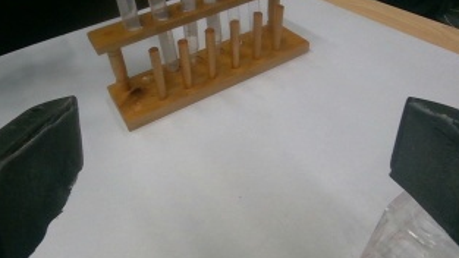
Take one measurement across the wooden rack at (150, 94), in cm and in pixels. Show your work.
True size ≈ 19.6 cm
Opposite edges: (116, 78), (282, 23)
Size in the image = √((282 - 116)² + (78 - 23)²) = 175 px
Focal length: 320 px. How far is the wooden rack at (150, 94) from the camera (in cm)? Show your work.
Distance from the camera = focal length · true size / size in the image = 320 · 19.6 / 175 = 35.8 cm
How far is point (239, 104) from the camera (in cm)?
33.9
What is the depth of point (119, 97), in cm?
34.3
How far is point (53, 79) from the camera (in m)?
0.41
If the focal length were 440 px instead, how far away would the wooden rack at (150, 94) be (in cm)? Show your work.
Distance from the camera = focal length · true size / size in the image = 440 · 19.6 / 175 = 49.3 cm
